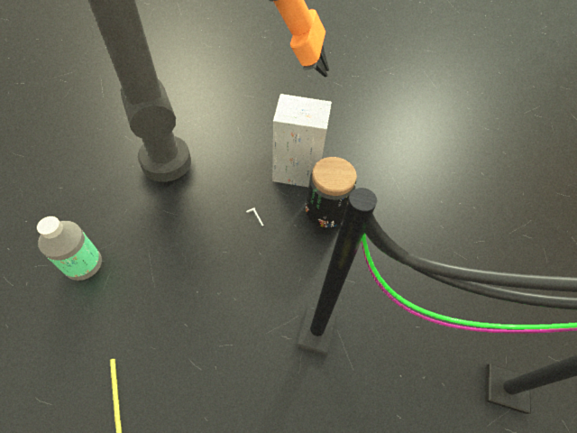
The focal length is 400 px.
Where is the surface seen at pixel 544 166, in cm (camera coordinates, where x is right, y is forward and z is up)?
(54.7, 85.8, 10.7)

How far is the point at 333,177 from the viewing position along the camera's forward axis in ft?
2.20

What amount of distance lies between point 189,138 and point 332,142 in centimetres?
30.6

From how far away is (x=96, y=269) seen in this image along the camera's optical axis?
686 mm

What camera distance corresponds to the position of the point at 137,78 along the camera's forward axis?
0.61m

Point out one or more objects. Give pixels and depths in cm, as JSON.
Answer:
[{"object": "jar", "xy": [329, 191], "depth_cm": 65.9}, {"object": "box", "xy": [298, 138], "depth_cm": 69.0}, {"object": "bottle", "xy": [68, 248], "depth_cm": 60.6}]

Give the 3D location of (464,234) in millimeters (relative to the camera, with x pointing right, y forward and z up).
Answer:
(334, 759, -35)

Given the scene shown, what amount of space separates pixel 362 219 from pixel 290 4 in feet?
1.55

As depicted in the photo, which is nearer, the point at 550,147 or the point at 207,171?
the point at 207,171

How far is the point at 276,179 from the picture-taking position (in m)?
0.80

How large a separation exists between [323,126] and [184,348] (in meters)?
0.42

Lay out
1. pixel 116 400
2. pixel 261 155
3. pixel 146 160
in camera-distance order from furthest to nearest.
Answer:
1. pixel 261 155
2. pixel 146 160
3. pixel 116 400

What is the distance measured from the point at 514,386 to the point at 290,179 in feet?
1.64

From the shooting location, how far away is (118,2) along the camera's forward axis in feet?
1.68

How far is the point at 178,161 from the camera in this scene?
2.554 feet

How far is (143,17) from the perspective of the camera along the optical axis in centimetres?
108.0

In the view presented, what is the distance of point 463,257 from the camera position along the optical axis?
2.405 feet

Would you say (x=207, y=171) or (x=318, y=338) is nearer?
(x=318, y=338)
